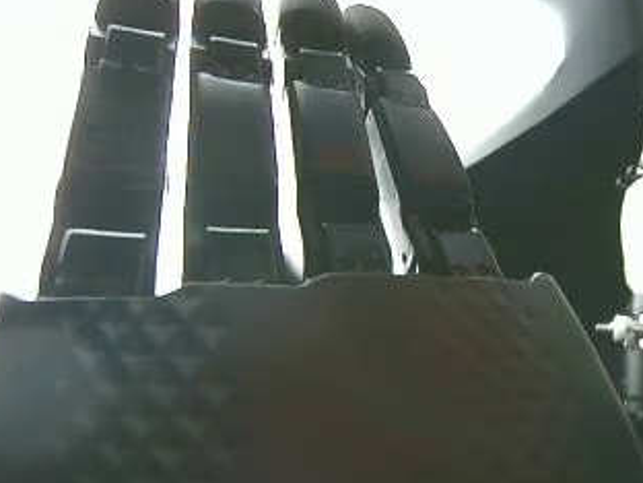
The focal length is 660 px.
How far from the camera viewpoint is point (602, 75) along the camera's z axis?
640mm

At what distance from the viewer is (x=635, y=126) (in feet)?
2.323

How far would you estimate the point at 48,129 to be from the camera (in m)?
0.528

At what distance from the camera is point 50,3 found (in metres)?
0.461

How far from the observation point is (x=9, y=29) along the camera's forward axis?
468mm

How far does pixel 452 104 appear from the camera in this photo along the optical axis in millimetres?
597

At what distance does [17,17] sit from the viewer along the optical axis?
462 millimetres

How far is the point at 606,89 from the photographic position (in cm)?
65.8
